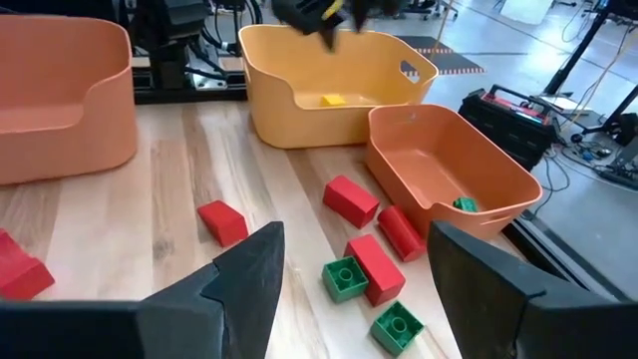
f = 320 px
### Please work out how wide the green block located at (344, 277) is. Use meters.
0.037

